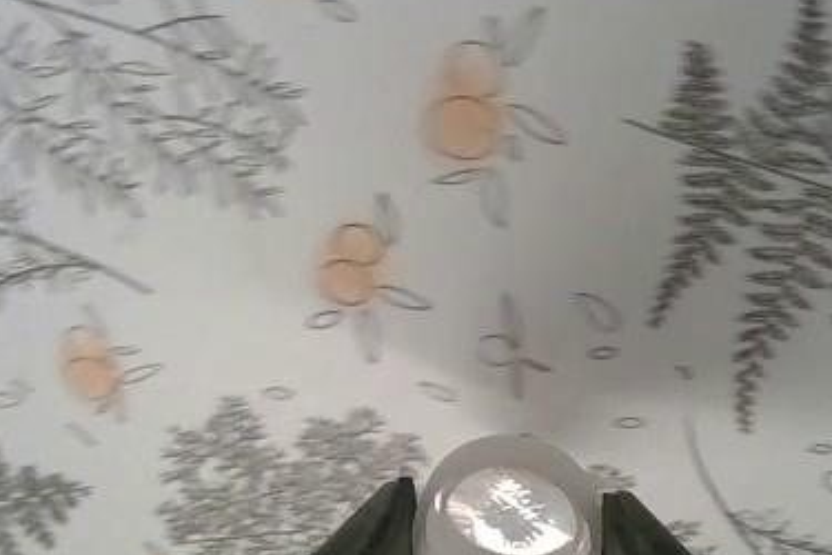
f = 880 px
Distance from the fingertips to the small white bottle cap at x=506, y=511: 0.7 cm.
